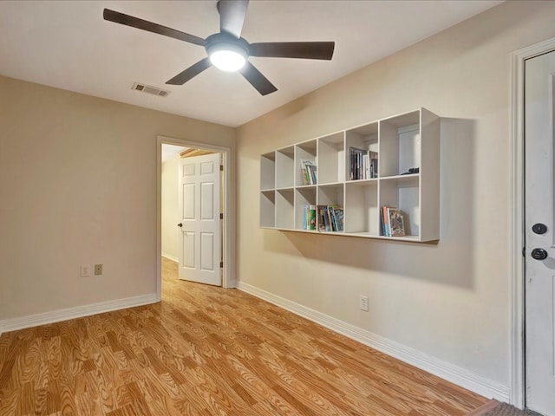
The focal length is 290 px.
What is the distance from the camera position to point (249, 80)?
6.80 feet

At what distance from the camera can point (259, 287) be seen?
374cm

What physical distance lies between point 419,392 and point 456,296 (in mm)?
639

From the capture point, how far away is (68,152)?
3014 mm

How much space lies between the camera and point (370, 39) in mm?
2119

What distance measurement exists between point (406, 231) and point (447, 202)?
361 millimetres

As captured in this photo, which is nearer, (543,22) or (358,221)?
(543,22)

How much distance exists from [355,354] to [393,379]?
358mm

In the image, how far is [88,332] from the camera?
2654 mm

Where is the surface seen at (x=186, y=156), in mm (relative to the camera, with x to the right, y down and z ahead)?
(-1659, -944, 5344)

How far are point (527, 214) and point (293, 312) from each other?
88.7 inches

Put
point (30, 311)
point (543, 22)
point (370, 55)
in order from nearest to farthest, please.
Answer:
point (543, 22)
point (370, 55)
point (30, 311)

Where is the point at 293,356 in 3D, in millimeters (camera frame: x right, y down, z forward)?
(122, 1133, 2225)

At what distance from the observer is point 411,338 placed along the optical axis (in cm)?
214

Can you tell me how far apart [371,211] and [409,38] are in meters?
1.31

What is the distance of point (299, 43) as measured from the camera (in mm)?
1650

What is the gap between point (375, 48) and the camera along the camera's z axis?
2.23m

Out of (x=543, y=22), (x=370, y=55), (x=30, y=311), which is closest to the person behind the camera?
(x=543, y=22)

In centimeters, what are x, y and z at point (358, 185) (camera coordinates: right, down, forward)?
(68, -19, 245)

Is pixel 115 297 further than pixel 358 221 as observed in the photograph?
Yes

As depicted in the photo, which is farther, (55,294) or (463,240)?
(55,294)

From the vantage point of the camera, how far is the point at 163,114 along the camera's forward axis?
3.64 metres

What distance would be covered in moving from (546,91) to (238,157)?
10.9 feet
